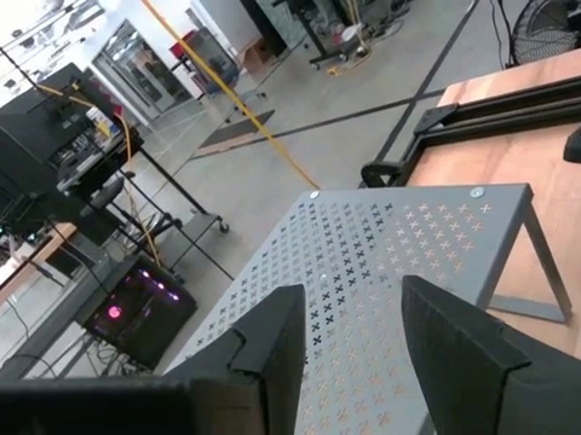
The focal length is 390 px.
Question: What depth would a depth sensor at the camera report for the spot at pixel 191,143 in metres? Reply in plain English.
Answer: Somewhere near 5.26 meters.

Question: Identify whichever of the spot at pixel 4,169 and the spot at pixel 482,17 lies farther from the camera. Reply in plain English.
Answer: I'd go with the spot at pixel 482,17.

Question: What's the distance to the spot at pixel 230,116 from the camera position in metres? Reply in plain English.
Answer: 5.37 meters.

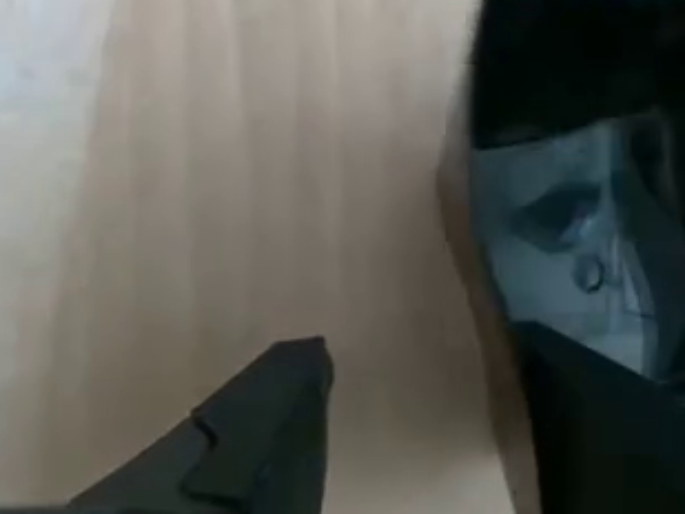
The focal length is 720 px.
Question: What depth would a depth sensor at the camera report for the spot at pixel 25,346 in metres? Reply in plain English.
Answer: Somewhere near 0.09 meters.

Question: What's the distance to the spot at pixel 216,371 from the camera position in metres? Reply in plain English.
Answer: 0.10 meters.

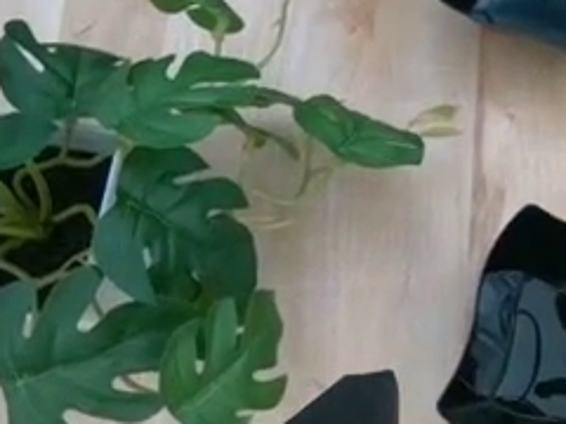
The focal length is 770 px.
Question: What depth would a depth sensor at the camera report for the spot at pixel 319,380 in metres? Reply in plain English.
Answer: Somewhere near 0.30 meters.

Question: What's the distance to the spot at pixel 135,161 from the camera position in metres? Reply in plain English.
Answer: 0.24 meters.

